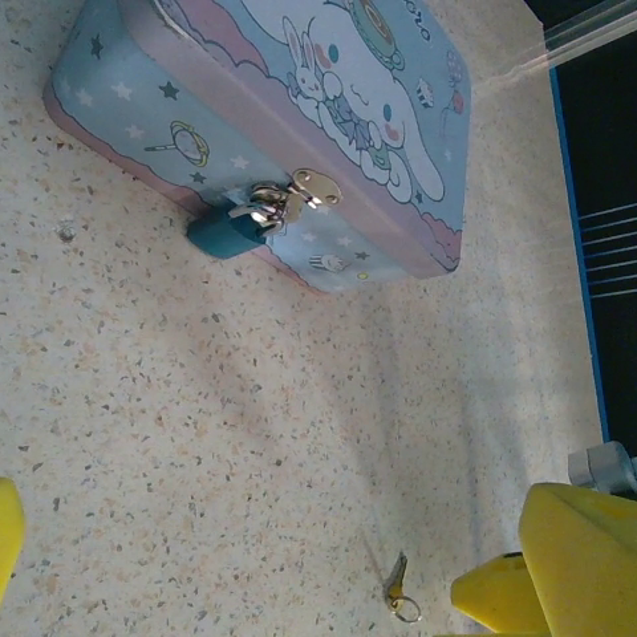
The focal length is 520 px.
Q1. For the small padlock seen at (227, 228), what's the left/right correction for the gripper? Round it. Don't use digits.
A1. Left by two centimetres

Q2. In your own frame, how far and which ways do you need to move to touch the tin box seen at (289, 120)? Round it. Don't use digits.
A2. Right by one centimetre / up by five centimetres / forward by eleven centimetres

Q3. how much left or right till im lined up with the key seen at (400, 584)
Round it. Don't use digits.
A3. Right by seven centimetres

Q4. Am I supposed to move up or down in my camera frame to point at the key seen at (400, 584)?
A4. Down

Q5. The key seen at (400, 584) — how far ahead of the fingertips along the approach axis? Round it. Don't use digits.
A5. Twelve centimetres

